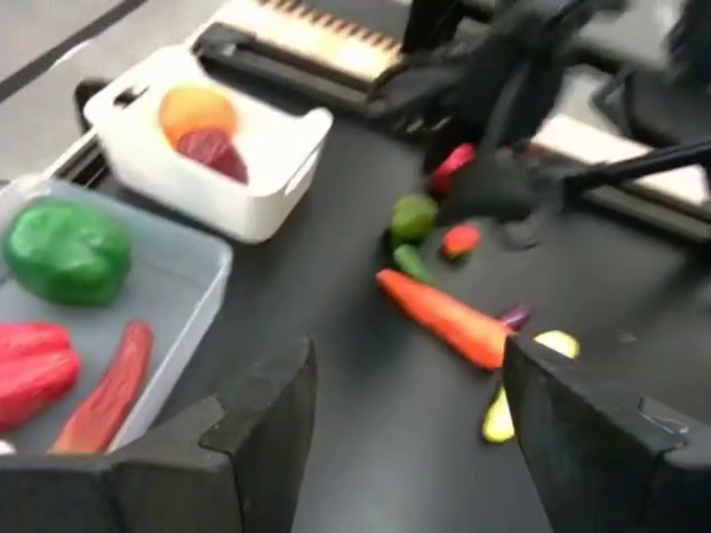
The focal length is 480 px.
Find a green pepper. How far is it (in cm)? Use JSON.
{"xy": [65, 243], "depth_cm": 35.7}
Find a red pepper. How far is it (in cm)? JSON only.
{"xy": [6, 363], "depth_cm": 31.2}
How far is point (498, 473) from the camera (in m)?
0.401
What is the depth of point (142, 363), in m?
0.353
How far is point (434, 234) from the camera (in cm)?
53.9
